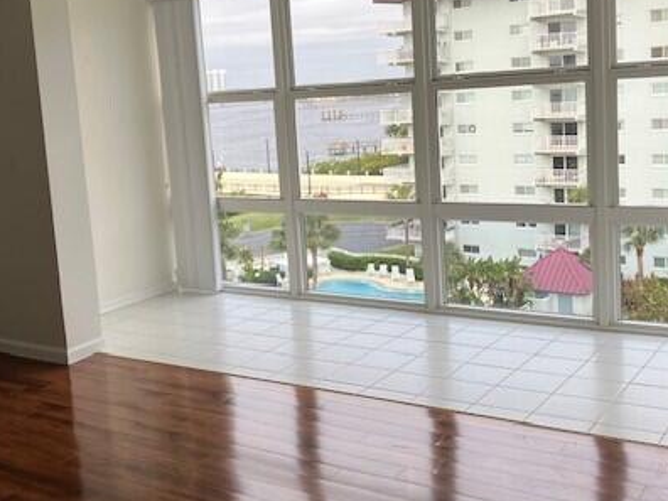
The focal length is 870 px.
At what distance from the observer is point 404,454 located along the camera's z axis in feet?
11.7

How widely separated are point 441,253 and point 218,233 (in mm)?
1851

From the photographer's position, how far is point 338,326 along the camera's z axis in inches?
218

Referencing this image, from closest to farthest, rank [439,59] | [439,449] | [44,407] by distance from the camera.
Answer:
[439,449]
[44,407]
[439,59]

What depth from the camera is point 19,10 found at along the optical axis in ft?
15.1

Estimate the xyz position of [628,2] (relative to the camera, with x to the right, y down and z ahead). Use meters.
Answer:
(1.61, -1.36, 4.78)

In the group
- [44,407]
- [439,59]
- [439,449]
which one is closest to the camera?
[439,449]

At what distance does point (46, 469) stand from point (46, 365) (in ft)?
4.93

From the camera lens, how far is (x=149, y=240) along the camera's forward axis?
652 centimetres

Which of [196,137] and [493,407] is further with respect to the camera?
[196,137]

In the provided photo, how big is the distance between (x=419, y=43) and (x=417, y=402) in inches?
95.1

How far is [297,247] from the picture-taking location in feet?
20.8

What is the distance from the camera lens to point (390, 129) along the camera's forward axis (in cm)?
577

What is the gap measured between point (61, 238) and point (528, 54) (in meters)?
2.90

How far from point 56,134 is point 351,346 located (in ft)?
6.74

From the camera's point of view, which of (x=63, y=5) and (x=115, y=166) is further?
(x=115, y=166)

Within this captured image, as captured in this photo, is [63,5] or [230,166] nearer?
[63,5]

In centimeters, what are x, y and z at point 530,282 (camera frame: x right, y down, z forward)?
(121, 20, 545)

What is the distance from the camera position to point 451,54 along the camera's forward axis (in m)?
5.40

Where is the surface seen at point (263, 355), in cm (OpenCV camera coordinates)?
(-40, 60, 500)

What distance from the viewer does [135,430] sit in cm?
396

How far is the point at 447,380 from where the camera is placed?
4.42 metres

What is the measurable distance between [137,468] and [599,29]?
3.36m
